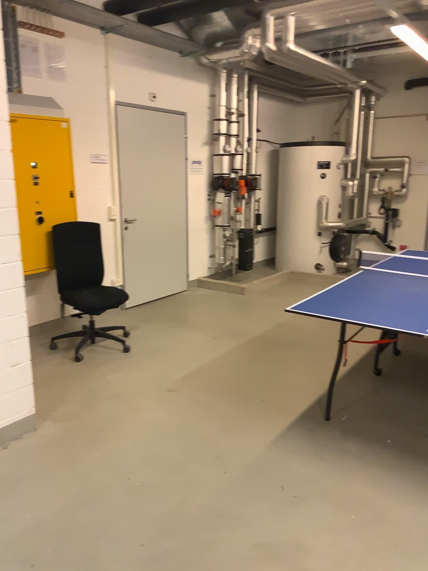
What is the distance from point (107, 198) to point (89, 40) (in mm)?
1516

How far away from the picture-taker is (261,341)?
4.39 m

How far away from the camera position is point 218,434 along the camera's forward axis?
2.83 m

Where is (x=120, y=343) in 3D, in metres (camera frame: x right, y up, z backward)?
(-0.81, -0.56, -4.12)

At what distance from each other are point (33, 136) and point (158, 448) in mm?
2719

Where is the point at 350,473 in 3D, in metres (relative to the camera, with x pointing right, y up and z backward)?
(0.72, -1.01, -2.47)

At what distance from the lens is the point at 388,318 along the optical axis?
8.30ft

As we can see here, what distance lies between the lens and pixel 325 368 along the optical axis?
3826mm

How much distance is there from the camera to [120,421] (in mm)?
2963

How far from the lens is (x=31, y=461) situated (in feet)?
8.34

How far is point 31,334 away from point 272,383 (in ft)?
7.76

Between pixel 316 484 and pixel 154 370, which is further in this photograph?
pixel 154 370

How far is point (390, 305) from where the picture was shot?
9.22ft

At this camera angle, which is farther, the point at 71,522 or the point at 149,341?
the point at 149,341

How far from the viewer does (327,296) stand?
305cm

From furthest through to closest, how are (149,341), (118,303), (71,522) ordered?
(149,341) → (118,303) → (71,522)

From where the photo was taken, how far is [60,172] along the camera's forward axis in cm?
413

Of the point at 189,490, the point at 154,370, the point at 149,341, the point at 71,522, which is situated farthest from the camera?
the point at 149,341

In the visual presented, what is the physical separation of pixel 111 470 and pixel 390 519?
4.51 feet

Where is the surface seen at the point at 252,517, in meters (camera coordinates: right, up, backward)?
(0.18, -1.08, -2.14)

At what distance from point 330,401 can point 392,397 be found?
0.53 m

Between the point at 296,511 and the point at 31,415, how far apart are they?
1.63m
